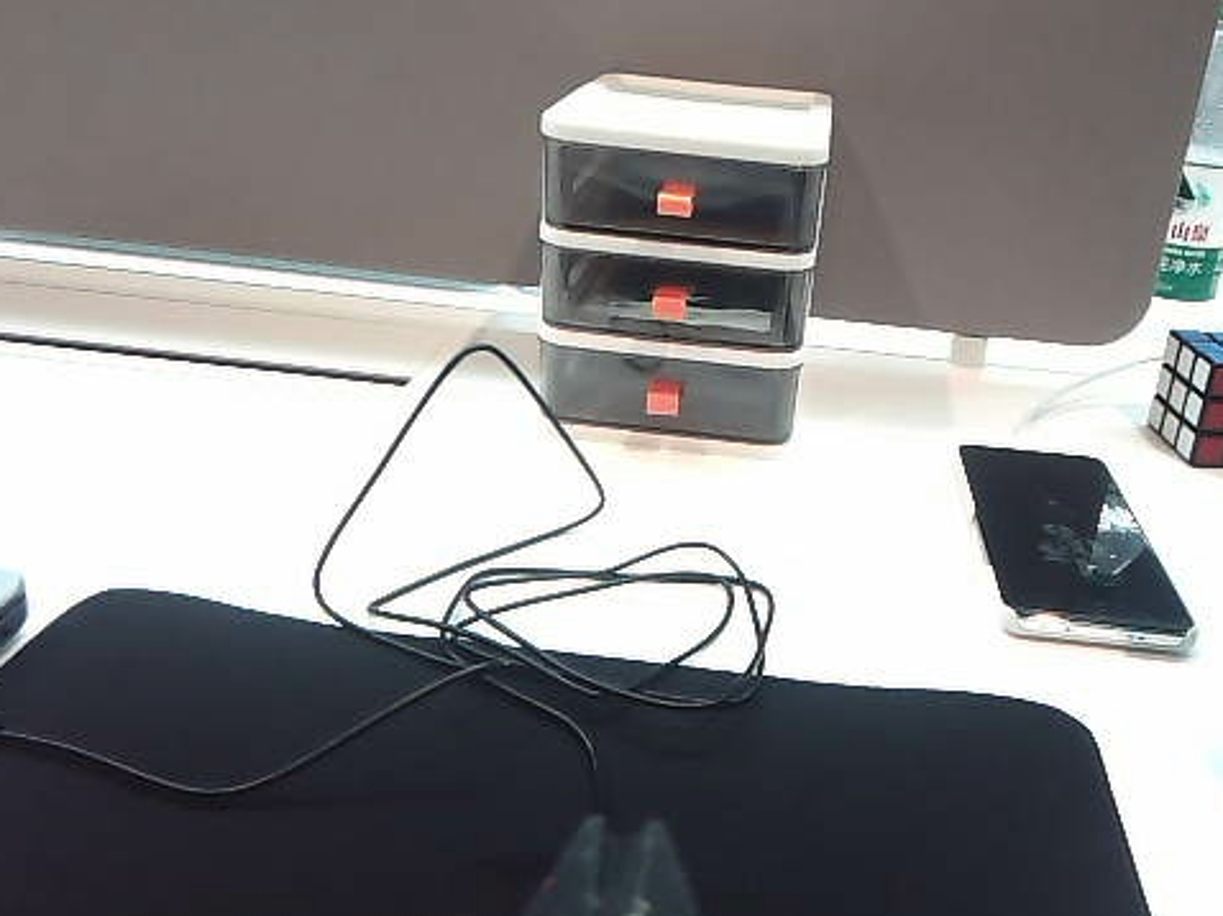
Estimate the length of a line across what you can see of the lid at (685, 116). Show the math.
Real size: about 13.2 cm
Edge pixels: (555, 104), (830, 131)
Size in the image = sqrt((830 - 555)^2 + (131 - 104)^2) = 276 px
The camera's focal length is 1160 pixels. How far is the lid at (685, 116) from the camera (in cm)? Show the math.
Distance from the camera = focal length * real size / size in the image = 1160 * 13.2 / 276 = 55.5 cm
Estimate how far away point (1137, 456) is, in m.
0.616
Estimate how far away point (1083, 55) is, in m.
0.635
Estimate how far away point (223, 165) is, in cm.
71.0
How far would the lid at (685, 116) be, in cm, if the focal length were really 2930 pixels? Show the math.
Distance from the camera = focal length * real size / size in the image = 2930 * 13.2 / 276 = 140.1 cm
